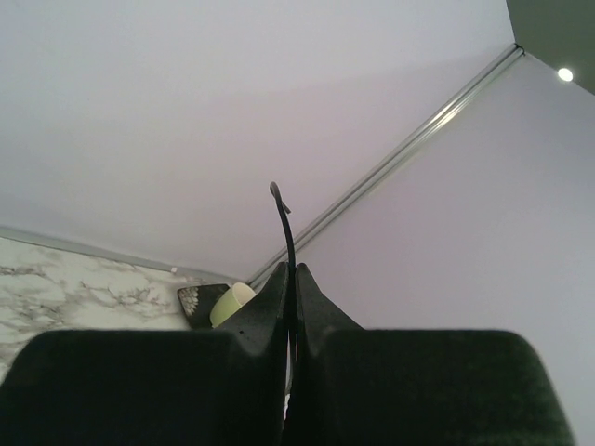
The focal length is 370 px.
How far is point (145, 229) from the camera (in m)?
0.820
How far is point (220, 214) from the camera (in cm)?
88.7
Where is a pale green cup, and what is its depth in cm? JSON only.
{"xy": [240, 293], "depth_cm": 86.6}
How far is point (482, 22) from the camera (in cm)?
78.0
